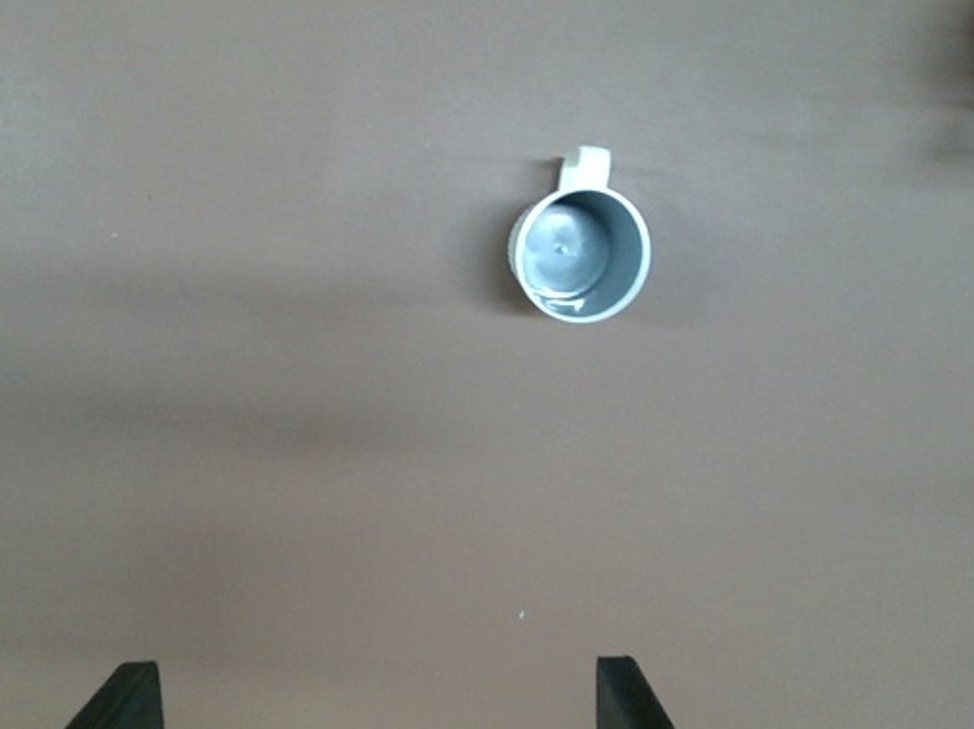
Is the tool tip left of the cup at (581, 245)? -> Yes
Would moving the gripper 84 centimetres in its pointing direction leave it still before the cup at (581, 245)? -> No
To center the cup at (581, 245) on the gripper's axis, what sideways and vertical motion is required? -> 12.3 centimetres to the right and 12.9 centimetres up
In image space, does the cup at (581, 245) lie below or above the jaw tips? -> Above
